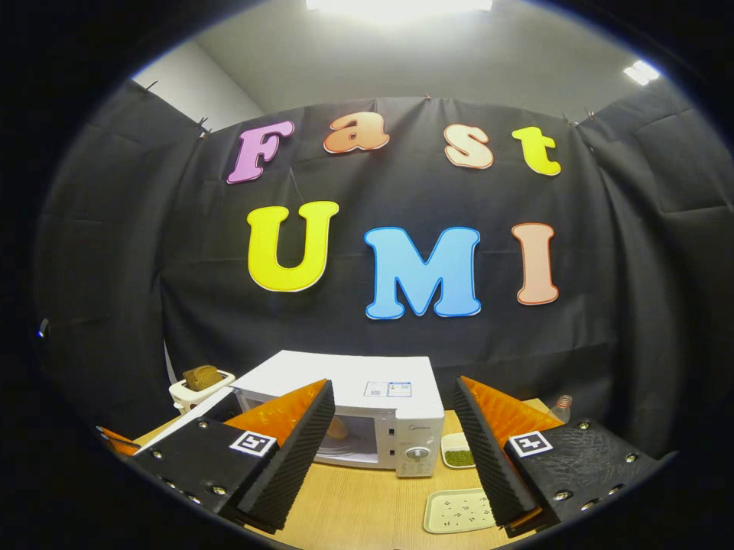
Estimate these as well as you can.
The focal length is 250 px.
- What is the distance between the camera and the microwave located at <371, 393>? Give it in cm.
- 40 cm
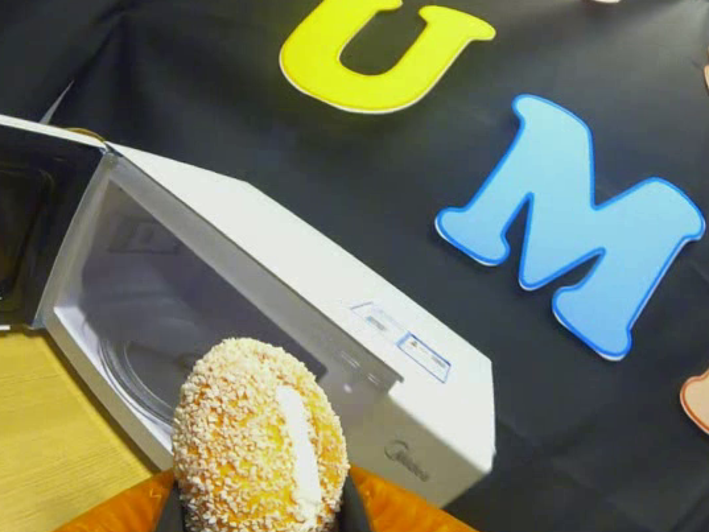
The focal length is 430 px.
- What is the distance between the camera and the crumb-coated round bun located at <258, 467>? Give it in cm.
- 10 cm
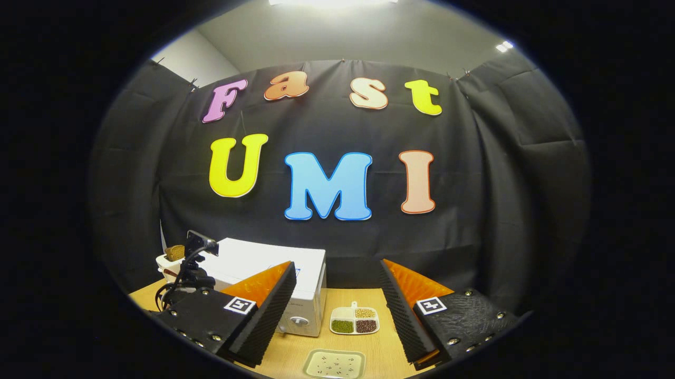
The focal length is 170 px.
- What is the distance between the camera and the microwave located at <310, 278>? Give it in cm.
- 36 cm
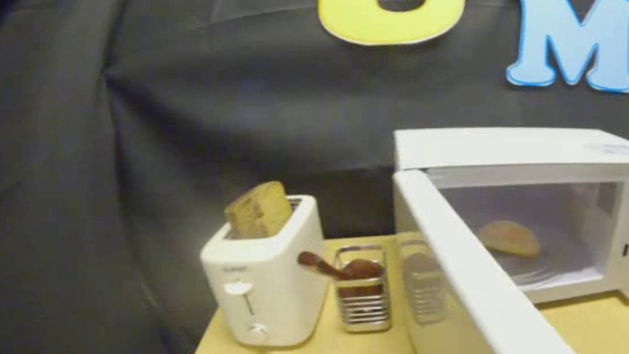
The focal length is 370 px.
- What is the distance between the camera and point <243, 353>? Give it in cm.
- 50 cm
